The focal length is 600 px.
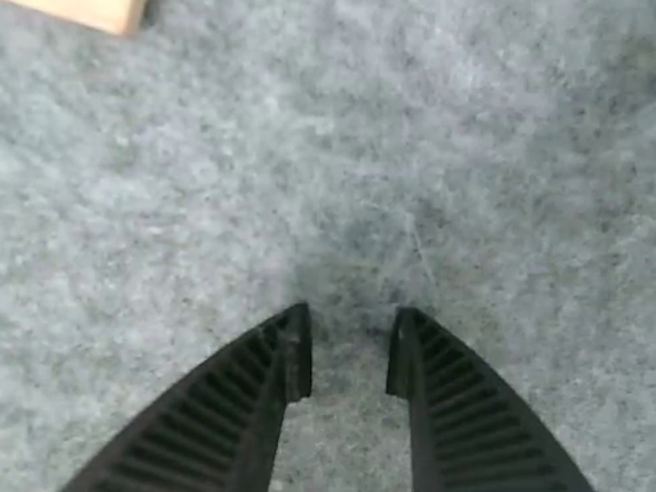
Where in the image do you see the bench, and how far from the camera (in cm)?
[520,109], 11.0 cm

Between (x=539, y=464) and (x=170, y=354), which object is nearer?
(x=539, y=464)

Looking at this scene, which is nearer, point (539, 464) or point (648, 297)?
point (539, 464)

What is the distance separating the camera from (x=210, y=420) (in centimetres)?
9.2

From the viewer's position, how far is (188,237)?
116mm

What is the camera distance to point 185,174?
113mm

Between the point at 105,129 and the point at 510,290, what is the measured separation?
3.26 inches

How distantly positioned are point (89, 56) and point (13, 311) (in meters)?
0.051

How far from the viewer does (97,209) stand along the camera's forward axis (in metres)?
0.114

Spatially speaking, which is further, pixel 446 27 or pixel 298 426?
pixel 298 426

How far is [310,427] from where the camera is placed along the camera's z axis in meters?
0.127

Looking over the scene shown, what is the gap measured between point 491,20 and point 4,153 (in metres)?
0.091

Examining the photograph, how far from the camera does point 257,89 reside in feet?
0.357

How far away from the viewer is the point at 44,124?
0.361ft

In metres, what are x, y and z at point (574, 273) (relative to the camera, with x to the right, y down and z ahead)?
(0.049, 0.005, 0.118)

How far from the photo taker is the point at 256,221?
0.115 metres

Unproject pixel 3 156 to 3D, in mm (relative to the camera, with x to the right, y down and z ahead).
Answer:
(-58, -16, 111)

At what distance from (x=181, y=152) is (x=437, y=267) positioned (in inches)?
2.10
